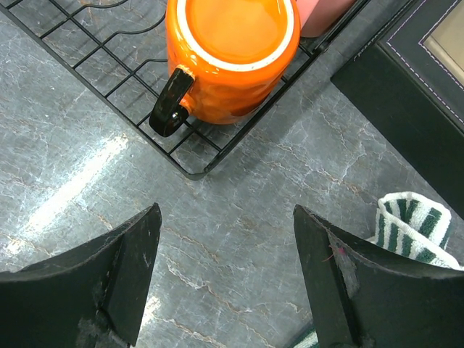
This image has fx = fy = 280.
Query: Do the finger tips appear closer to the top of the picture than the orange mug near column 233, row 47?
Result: No.
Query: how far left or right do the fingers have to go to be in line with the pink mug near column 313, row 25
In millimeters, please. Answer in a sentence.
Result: The side-to-side move that centers the gripper on the pink mug near column 313, row 25 is 73 millimeters to the right.
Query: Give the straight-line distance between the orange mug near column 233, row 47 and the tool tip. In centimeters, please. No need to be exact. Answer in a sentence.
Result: The separation between the fingertips and the orange mug near column 233, row 47 measures 10 centimeters.
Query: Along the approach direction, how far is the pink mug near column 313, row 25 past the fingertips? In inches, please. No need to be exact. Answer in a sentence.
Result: Looking down the gripper's axis, the fingertips are behind the pink mug near column 313, row 25 by 7 inches.
